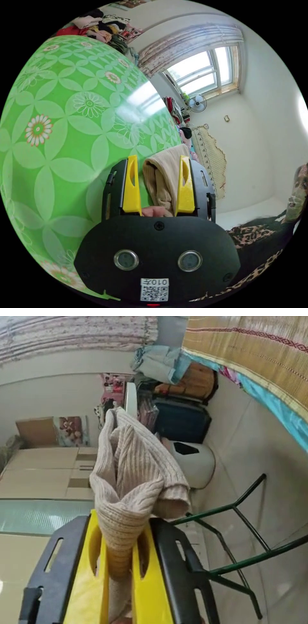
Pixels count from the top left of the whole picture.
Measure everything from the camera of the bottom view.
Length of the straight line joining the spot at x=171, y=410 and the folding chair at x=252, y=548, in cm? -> 143.2 centimetres.
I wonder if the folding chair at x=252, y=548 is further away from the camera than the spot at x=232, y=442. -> No.
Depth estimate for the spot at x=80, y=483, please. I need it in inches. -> 81.6 inches.
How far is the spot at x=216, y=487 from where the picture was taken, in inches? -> 70.7 inches.
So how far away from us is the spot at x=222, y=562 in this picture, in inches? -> 57.9 inches.
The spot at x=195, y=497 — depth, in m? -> 2.208 metres.
